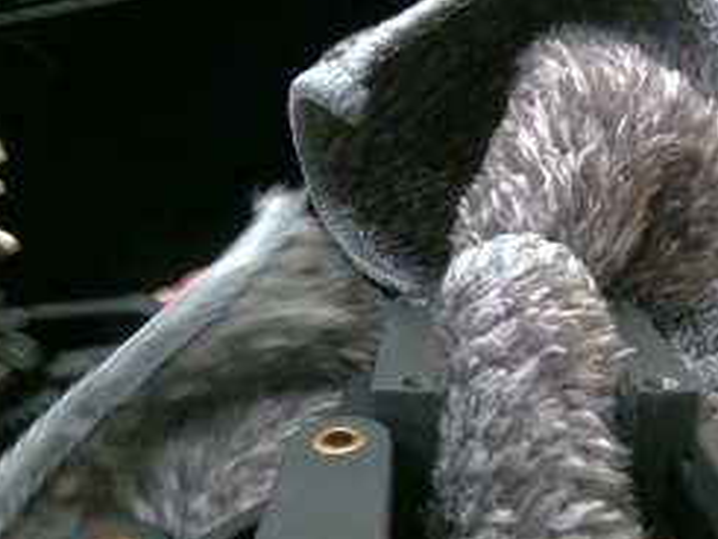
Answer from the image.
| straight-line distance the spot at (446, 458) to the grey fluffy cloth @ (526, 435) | 1cm |
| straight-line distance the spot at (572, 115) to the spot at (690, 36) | 3cm |
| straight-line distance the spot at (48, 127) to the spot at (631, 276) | 105cm |
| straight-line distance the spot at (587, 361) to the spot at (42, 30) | 108cm |
